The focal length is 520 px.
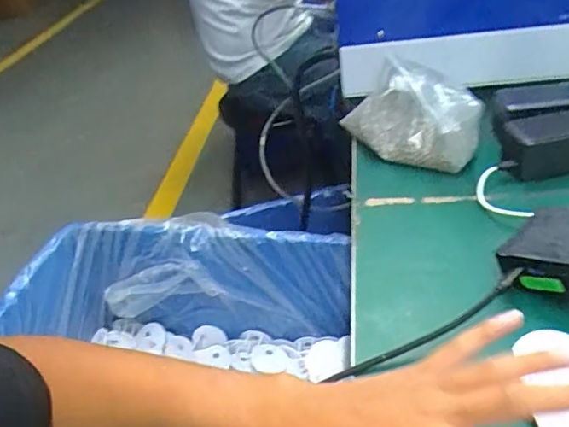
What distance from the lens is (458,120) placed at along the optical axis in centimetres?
49.9

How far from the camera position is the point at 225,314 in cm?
85.5

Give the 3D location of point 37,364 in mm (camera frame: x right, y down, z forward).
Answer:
(-164, 100, 344)

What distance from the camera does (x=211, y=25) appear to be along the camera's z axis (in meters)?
0.911

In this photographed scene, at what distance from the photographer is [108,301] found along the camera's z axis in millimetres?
809

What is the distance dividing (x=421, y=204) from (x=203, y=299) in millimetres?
426

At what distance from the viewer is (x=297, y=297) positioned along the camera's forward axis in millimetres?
814

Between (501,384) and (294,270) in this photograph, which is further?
(294,270)

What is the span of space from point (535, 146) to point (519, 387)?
333 mm

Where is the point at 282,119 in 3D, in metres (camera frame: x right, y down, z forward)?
(-0.004, -0.214, 1.179)

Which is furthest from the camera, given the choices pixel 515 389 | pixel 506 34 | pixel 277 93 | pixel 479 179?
pixel 277 93

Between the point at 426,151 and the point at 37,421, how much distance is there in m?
0.437

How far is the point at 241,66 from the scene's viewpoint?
3.451 ft

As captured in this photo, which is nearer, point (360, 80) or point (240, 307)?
point (360, 80)

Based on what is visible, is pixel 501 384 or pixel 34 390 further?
pixel 34 390

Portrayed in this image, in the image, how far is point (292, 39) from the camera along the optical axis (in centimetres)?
109.9

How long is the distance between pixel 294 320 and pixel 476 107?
0.468 metres

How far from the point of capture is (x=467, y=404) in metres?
0.273

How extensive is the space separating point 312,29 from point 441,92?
0.690 metres

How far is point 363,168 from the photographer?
1.910 feet

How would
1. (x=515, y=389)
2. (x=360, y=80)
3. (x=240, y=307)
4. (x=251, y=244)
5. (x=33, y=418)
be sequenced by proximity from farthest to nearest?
(x=240, y=307), (x=251, y=244), (x=360, y=80), (x=33, y=418), (x=515, y=389)

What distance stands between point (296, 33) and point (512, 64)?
0.583 meters

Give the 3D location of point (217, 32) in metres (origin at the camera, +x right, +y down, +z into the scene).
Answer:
(-0.122, -0.328, 0.937)
